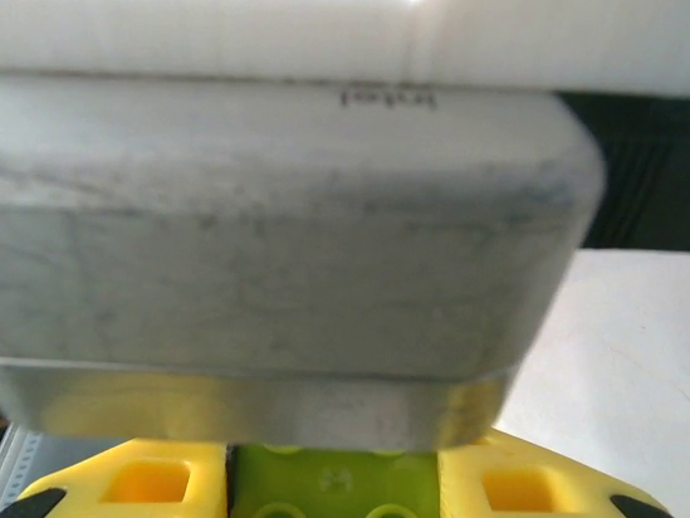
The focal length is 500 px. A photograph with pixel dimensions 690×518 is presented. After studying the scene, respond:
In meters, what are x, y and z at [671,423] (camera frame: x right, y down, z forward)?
(0.171, 0.086, 0.262)

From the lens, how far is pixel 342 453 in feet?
0.247

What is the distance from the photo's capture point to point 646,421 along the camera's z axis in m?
0.268

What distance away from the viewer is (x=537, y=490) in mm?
67

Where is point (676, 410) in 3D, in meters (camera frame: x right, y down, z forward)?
(0.175, 0.080, 0.263)

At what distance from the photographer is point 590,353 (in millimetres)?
304

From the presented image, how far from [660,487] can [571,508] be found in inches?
9.59

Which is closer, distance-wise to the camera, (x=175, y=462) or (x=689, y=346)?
(x=175, y=462)

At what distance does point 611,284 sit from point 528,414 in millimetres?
98

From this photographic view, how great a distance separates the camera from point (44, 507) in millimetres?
58

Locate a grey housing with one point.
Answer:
(254,236)

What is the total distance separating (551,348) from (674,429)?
0.256 ft

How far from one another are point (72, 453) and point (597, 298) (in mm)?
586

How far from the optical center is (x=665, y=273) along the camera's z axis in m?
0.302

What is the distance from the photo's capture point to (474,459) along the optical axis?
0.072 meters

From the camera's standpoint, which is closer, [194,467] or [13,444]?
[194,467]

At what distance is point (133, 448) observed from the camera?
0.072 metres

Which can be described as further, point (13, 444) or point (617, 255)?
point (13, 444)
